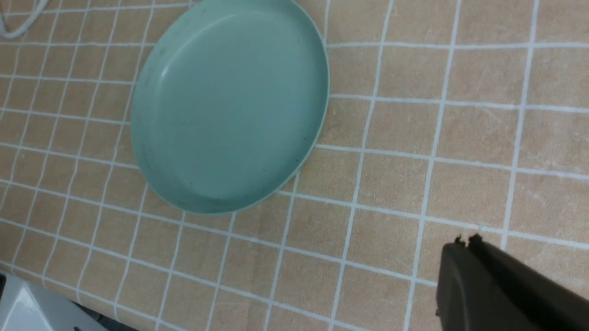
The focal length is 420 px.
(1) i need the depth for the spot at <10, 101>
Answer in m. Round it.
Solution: roughly 0.50 m
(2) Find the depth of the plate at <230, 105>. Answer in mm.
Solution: roughly 354 mm
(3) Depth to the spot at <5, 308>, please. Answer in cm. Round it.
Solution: roughly 43 cm
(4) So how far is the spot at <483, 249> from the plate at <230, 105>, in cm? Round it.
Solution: roughly 28 cm
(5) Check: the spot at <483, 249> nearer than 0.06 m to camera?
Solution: no
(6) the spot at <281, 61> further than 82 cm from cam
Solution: no
